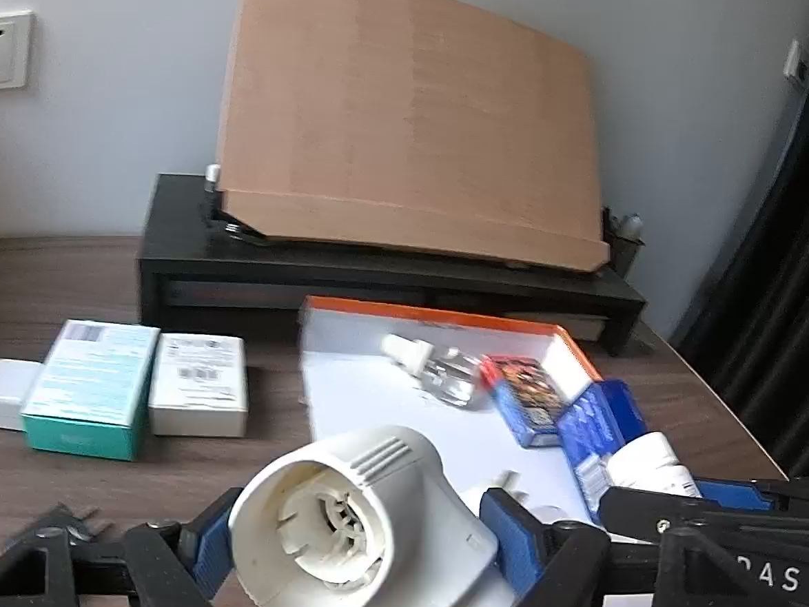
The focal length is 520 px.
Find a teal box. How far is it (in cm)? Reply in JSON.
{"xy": [91, 390], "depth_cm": 27.0}
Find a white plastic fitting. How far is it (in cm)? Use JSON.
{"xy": [349, 535], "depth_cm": 12.0}
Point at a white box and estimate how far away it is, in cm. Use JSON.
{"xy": [199, 383], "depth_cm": 30.5}
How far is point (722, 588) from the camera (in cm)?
7.3
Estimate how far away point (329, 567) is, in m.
0.12
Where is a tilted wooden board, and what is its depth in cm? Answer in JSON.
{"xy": [411, 111], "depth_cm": 39.5}
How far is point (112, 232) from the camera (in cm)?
48.6
